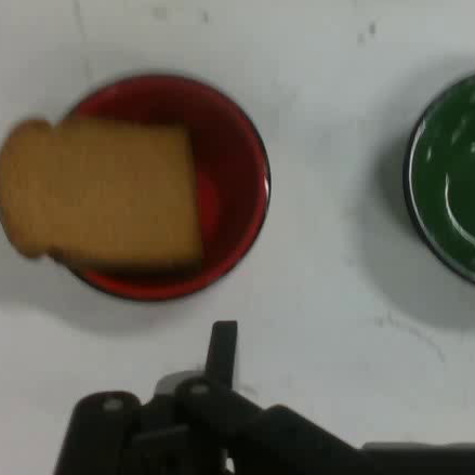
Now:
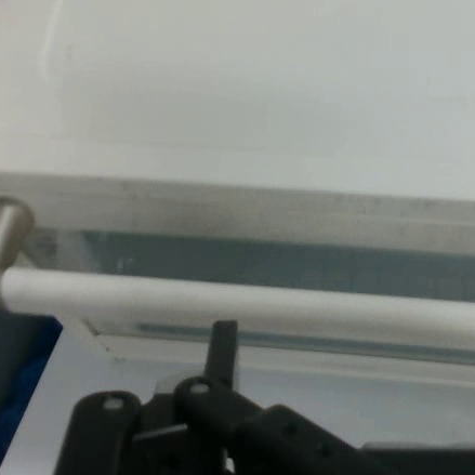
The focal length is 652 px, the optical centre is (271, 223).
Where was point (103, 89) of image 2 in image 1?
out of view
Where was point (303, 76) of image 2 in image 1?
out of view
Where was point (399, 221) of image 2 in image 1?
out of view
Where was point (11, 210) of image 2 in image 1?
out of view
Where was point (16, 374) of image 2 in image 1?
out of view
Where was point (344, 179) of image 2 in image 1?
out of view
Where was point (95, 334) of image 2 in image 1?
out of view
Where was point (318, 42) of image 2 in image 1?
out of view
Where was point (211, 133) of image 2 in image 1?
out of view
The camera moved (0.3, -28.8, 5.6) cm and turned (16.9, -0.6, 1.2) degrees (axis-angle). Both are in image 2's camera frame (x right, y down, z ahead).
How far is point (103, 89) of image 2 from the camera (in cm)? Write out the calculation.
Same point in image 1: out of view, so can't triangulate
Depth ≈ 32.1 cm
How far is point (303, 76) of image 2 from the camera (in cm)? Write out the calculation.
Same point in image 1: out of view, so can't triangulate
Depth ≈ 31.8 cm
